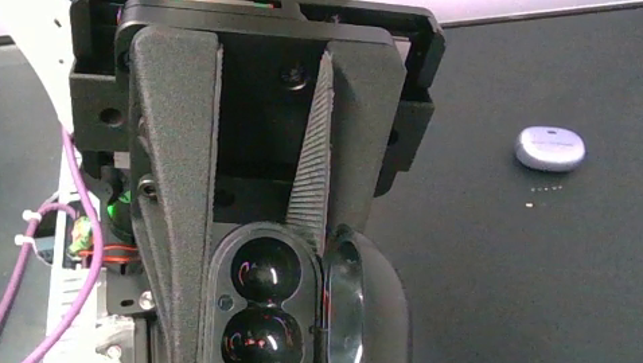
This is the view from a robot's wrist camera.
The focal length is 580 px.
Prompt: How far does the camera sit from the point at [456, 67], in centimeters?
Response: From where the picture was taken, the point at [456, 67] is about 69 cm away.

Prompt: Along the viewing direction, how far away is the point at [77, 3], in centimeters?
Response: The point at [77, 3] lies at roughly 14 cm from the camera.

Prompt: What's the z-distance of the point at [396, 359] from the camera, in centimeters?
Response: The point at [396, 359] is at a depth of 11 cm.

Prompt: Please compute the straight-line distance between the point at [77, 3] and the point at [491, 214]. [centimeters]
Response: The segment joining the point at [77, 3] and the point at [491, 214] has a length of 47 cm.

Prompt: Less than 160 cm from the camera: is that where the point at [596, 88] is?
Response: yes

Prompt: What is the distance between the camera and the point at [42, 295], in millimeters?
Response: The estimated depth of the point at [42, 295] from the camera is 464 mm.

